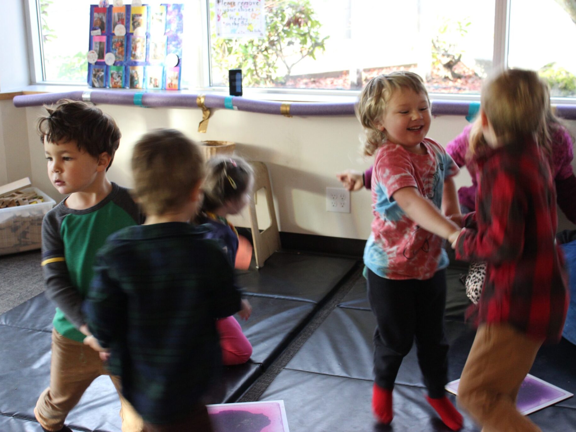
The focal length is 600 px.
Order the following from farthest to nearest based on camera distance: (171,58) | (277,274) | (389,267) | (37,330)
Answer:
(171,58)
(277,274)
(37,330)
(389,267)

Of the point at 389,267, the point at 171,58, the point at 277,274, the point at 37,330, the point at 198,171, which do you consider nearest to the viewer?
the point at 198,171

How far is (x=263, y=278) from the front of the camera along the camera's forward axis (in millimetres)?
2882

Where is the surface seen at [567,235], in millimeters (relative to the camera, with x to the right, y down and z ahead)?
(1138, 81, 2472)

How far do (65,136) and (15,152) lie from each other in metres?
2.67

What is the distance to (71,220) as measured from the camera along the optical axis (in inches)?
54.4

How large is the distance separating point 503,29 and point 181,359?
2442 millimetres

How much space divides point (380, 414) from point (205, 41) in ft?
8.06

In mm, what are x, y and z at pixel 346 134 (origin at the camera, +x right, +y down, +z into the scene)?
(292, -405, 2997)

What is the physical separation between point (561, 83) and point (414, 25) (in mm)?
745

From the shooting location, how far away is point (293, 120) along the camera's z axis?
310cm

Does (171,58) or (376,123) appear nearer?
(376,123)

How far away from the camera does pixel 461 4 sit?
289cm

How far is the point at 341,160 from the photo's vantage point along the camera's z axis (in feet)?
9.99

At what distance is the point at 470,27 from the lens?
2.90m

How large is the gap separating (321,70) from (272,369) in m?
1.78

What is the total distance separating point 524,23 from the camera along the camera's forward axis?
2.82 m

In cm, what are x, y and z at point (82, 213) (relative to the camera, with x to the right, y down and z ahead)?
(-47, 0, 139)

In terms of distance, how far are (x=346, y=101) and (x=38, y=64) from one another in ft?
7.49

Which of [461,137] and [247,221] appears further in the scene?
[247,221]

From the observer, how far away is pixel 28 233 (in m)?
3.31

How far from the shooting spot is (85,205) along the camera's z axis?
1.42 meters

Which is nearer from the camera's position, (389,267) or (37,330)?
(389,267)
